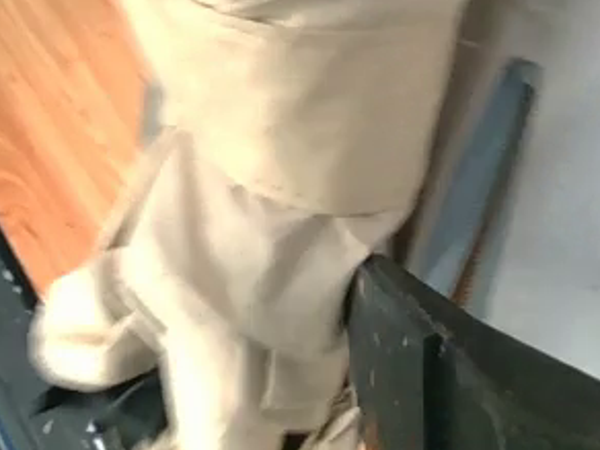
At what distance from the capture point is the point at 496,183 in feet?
0.58

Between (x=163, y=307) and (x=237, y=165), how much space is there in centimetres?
3.0

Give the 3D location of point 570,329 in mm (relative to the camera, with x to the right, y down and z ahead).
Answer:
(49, 19, 174)

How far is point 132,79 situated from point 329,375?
127 mm

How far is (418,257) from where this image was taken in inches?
7.68

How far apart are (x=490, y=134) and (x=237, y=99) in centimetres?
5.5

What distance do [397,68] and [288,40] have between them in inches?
0.89

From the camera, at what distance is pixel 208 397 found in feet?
0.53

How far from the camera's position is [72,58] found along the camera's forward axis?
0.28 meters

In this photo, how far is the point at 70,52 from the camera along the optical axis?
0.911 ft

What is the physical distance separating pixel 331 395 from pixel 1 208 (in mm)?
206

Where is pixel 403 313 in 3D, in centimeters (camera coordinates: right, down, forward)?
(1.2, 1.1, 11.4)

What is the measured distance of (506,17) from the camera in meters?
0.17

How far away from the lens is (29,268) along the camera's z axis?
1.061ft

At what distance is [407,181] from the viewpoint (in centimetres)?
16.9

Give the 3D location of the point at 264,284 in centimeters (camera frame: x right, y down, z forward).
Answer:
(-0.7, 1.0, 15.8)

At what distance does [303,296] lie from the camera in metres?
0.16
